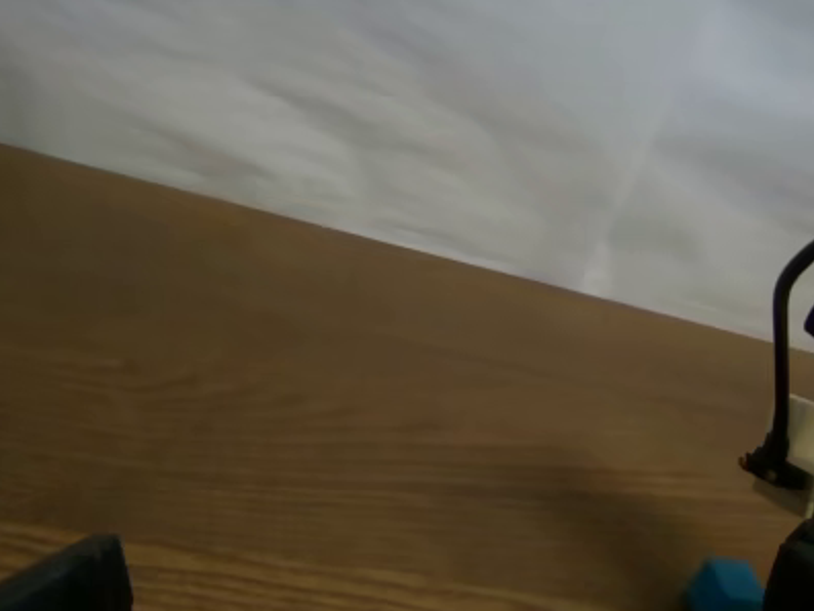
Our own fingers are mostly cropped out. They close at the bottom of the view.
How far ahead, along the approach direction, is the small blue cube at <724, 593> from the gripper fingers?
18cm
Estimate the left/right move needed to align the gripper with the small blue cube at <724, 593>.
right by 13cm
